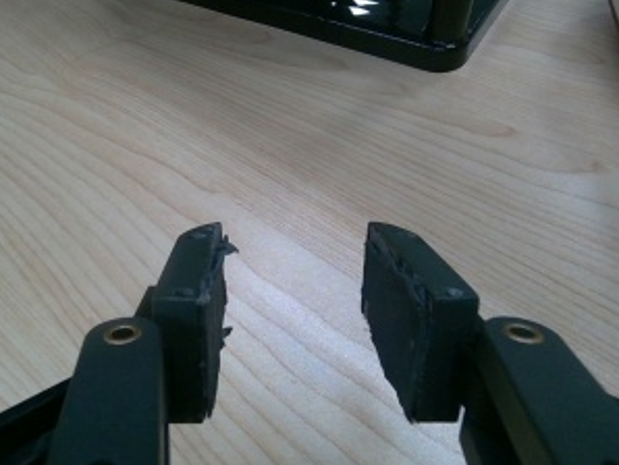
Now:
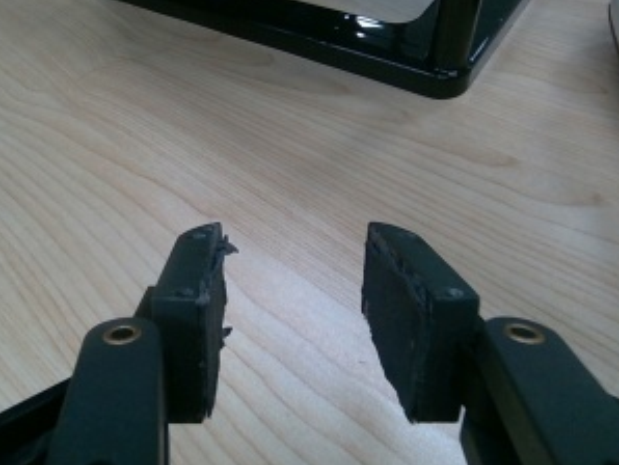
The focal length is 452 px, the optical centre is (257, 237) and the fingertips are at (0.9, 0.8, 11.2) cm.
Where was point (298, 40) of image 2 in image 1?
[295, 17]
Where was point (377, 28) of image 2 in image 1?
[373, 3]
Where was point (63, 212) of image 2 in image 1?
[63, 192]
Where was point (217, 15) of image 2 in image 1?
out of view
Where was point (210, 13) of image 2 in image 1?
out of view
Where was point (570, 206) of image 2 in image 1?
[569, 173]
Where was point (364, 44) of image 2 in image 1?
[361, 19]
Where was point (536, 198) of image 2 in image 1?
[536, 166]
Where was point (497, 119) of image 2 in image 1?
[495, 90]
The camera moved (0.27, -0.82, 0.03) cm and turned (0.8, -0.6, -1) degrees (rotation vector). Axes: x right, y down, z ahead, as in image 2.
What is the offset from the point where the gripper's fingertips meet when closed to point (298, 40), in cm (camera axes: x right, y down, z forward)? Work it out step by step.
Same point in image 1: (295, 17)
Lens distortion: small
Without the rotation = (295, 17) rotated by (-0.8, 0.6, 1) degrees = (303, 25)
Parallax in y = 25 - 40 = -15 px
Pixels from centre = 25 - 237 = -212 px
Depth = (focal length * move down - pixels from centre * move ahead) / parallax = (452 * (-0.82) - (-212) * 0.03) / (-15) = (-370.64 - (-6.36)) / (-15) = -364.28 / (-15) = 24.3 cm
Right of the camera = (x - centre x) * depth / focal length = (298 - 257) * 24.3 / 452 = 2.2 cm
Down from the camera = (y - centre y) * depth / focal length = (40 - 237) * 24.3 / 452 = -10.6 cm
Offset = (right, down, depth) - fingertips = (2.2, -10.6, 24.3) - (0.9, 0.8, 11.2) = (1.3, -11.4, 13.1) cm
Would the fingertips close on that exact spot? no
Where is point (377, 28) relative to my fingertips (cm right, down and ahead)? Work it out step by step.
Same point in image 1: (373, 3)
Lens distortion: small
Without the rotation = (373, 3) rotated by (-0.8, 0.6, 1) degrees = (381, 12)
Parallax in y = 12 - 28 = -16 px
Pixels from centre = 12 - 237 = -225 px
Depth = (focal length * move down - pixels from centre * move ahead) / parallax = (452 * (-0.82) - (-225) * 0.03) / (-16) = (-370.64 - (-6.75)) / (-16) = -363.89 / (-16) = 22.7 cm
Right of the camera: about 6.1 cm
Down from the camera: about -10.7 cm
Offset = (right, down, depth) - fingertips = (6.1, -10.7, 22.7) - (0.9, 0.8, 11.2) = (5.2, -11.5, 11.5) cm
Would the fingertips close on that exact spot? no
